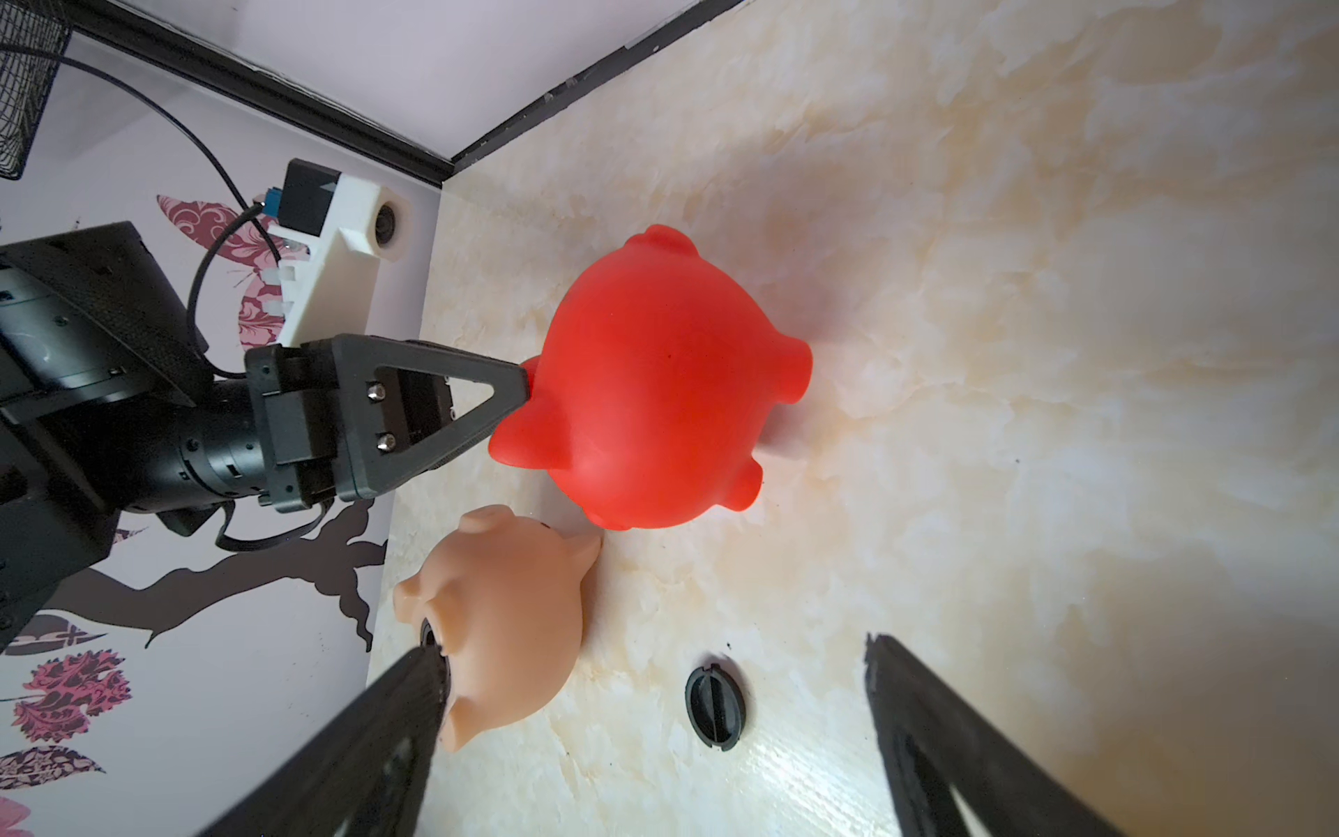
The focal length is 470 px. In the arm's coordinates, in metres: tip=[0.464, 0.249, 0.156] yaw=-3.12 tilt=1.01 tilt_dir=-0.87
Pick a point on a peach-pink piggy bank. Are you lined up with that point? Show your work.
Peach-pink piggy bank: at (495, 588)
Going straight down, the gripper lands at: (898, 603)
Error right in the picture ≈ -0.186 m
Error up in the picture ≈ -0.003 m
Picture right, in the arm's axes = (cos(yaw), sin(yaw)) = (cos(-3.12), sin(-3.12)) = (-1.000, -0.022)
Picture up, in the arm's axes = (-sin(yaw), cos(yaw)) = (0.022, -1.000)
Move = error right · picture right + error up · picture up = -0.186 · (-1.000, -0.022) + (-0.003) · (0.022, -1.000) = (0.186, 0.007) m
New position = tip + move = (0.464, 0.249) + (0.186, 0.007) = (0.650, 0.256) m
Length of the move = √(0.186² + 0.007²) = 0.186 m
Lined up (within 0.02 m)? 0.186 ≥ 0.02, so no
